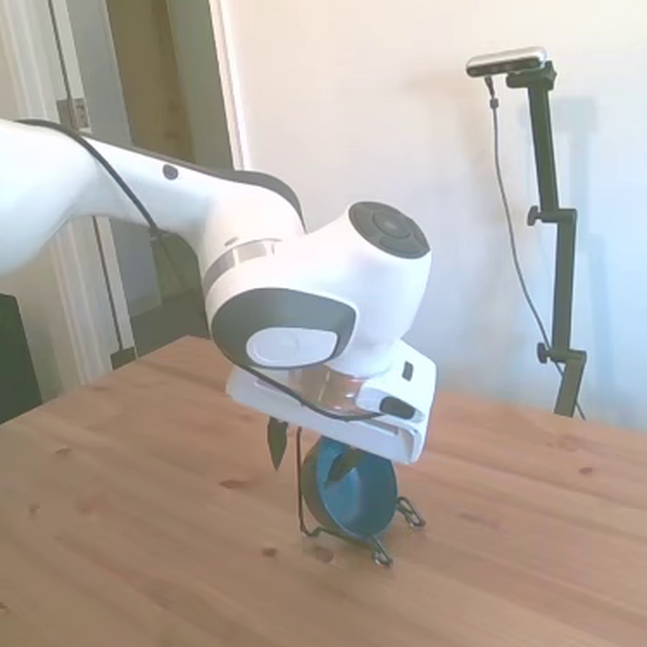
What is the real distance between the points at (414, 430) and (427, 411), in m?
0.032
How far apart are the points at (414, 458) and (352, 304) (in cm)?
21.1
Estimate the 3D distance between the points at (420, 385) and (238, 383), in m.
0.174
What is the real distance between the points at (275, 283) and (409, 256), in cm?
10.2
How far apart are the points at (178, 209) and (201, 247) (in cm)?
3.7
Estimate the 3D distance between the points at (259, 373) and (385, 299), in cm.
17.8
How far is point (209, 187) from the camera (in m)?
0.565
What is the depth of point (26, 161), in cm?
41.5
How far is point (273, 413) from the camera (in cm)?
66.6
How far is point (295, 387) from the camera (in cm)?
63.8
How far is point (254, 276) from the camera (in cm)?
49.5
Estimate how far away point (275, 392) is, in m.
0.647
